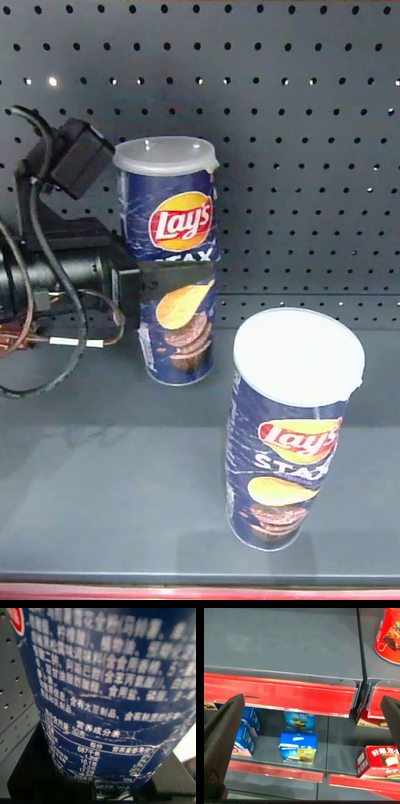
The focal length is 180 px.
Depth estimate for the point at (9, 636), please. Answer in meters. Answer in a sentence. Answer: From the lens, the point at (9, 636) is about 0.16 metres away.
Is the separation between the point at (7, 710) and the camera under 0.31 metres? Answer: Yes.
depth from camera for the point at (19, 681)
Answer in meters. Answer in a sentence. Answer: The range from the camera to the point at (19, 681) is 0.20 metres.
